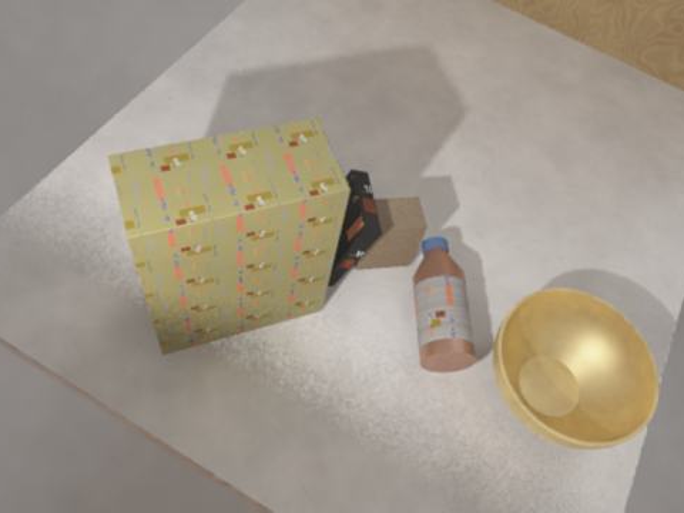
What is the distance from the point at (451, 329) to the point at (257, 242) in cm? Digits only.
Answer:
23
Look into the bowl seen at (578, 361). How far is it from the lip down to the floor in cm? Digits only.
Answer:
7
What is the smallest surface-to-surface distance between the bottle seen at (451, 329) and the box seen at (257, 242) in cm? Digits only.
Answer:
10
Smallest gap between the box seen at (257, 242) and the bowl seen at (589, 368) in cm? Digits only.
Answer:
18
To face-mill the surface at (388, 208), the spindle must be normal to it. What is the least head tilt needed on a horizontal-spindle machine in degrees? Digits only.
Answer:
90
